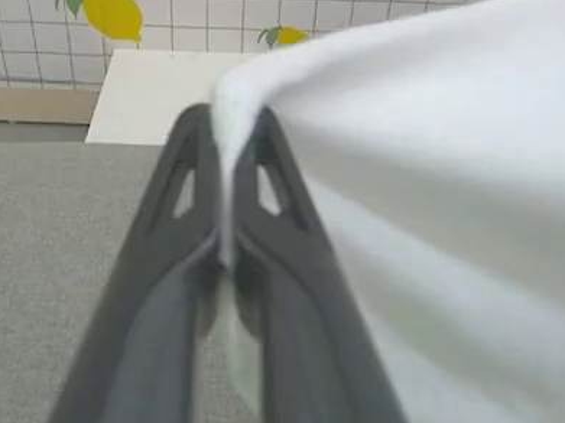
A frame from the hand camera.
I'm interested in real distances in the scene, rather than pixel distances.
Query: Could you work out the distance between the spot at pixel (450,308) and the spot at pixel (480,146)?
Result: Around 0.034 meters, point to point.
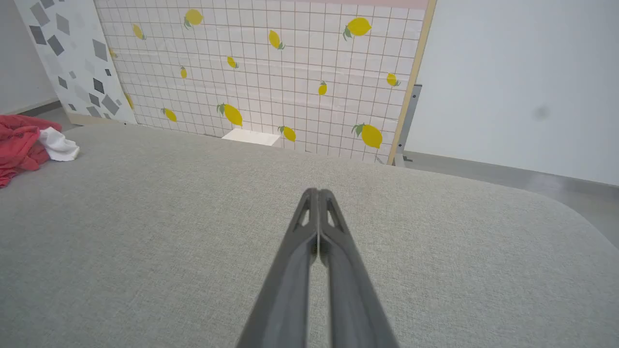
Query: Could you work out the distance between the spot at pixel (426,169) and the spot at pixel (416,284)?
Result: Around 0.990 meters, point to point.
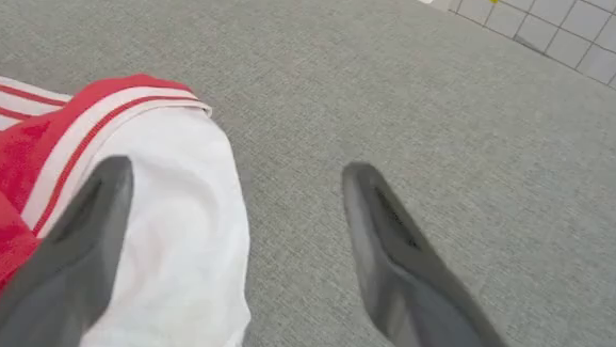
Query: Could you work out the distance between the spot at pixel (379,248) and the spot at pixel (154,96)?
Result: Around 0.156 meters, point to point.
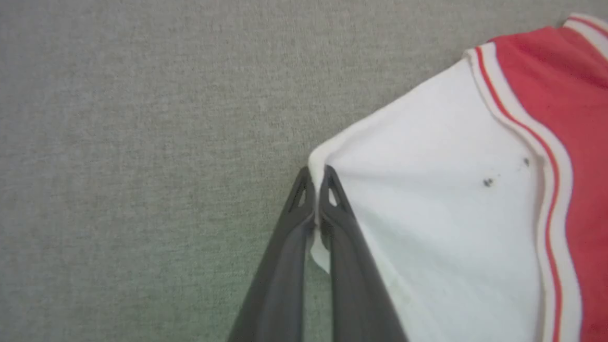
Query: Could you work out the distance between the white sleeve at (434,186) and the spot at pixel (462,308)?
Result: Around 0.055 meters, point to point.
